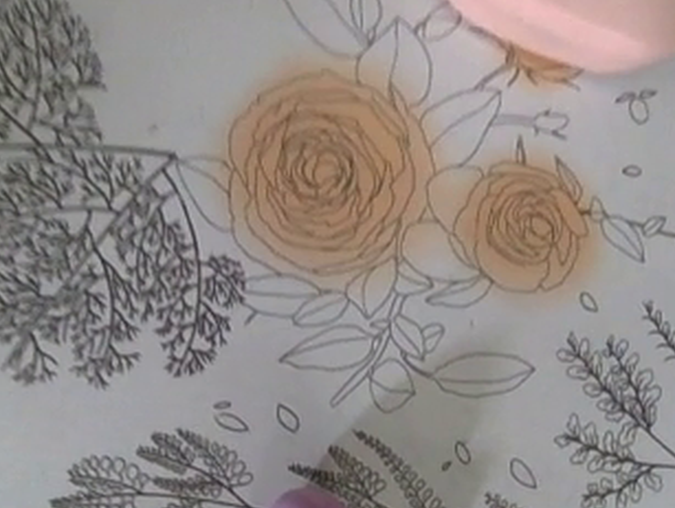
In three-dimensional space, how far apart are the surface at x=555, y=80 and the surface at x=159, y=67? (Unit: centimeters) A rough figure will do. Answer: Approx. 8 centimeters
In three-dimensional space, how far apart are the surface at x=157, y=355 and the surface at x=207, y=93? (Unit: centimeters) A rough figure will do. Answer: Approx. 5 centimeters
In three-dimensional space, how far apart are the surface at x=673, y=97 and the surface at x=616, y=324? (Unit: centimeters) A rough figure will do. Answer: Approx. 5 centimeters
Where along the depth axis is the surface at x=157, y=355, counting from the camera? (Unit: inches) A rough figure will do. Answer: Approx. 6 inches
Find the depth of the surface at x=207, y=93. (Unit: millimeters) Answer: Approx. 161 millimeters
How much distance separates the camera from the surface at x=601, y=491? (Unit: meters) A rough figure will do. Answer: Approx. 0.17 meters
